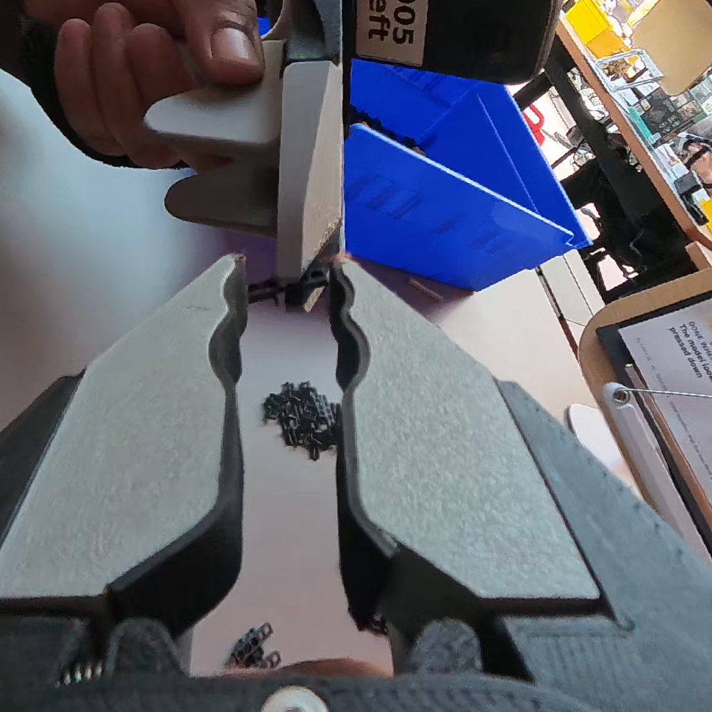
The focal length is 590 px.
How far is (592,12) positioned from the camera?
7.557 feet

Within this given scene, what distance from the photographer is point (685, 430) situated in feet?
1.52

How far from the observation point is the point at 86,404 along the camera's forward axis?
0.282 ft

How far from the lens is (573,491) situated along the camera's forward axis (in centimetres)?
8.1

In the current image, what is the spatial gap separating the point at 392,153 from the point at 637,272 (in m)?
2.12

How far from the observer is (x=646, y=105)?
2135mm

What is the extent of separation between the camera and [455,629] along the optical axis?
2.51 inches

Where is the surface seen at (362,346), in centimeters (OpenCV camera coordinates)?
(0.0, -0.2, 10.4)

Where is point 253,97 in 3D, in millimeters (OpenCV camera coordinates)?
(-32, -78, 170)

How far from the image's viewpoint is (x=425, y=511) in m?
0.08

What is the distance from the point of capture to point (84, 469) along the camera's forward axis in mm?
76

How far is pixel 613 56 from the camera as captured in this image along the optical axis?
2.12m

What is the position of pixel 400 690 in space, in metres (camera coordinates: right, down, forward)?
(0.003, 0.029, 0.055)
